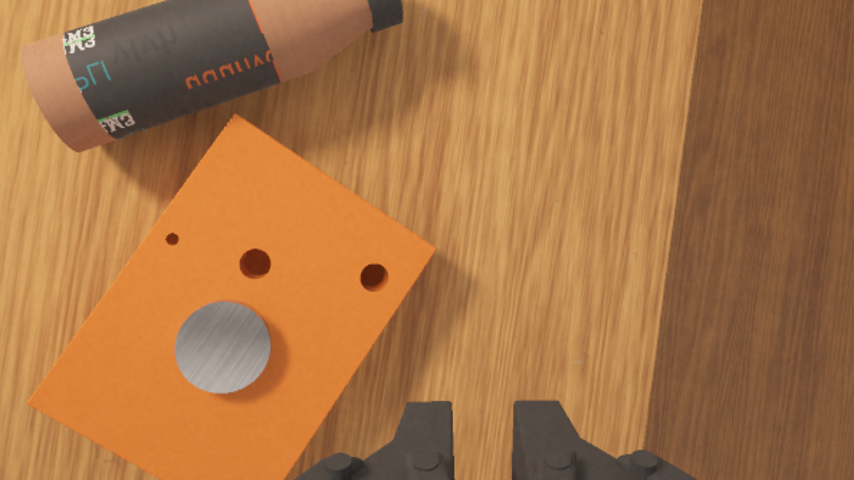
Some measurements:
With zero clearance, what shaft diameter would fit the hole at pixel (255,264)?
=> 1.2 cm
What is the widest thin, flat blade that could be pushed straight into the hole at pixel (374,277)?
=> 1.2 cm
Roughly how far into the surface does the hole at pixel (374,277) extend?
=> 2.1 cm
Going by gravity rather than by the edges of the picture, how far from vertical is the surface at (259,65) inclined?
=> 42°
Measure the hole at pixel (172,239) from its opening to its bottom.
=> 0.6 cm
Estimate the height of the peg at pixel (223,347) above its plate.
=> 0.7 cm
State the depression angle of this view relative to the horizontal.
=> 81°
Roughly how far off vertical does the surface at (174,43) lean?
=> 89°
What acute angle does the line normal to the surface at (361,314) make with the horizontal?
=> 90°
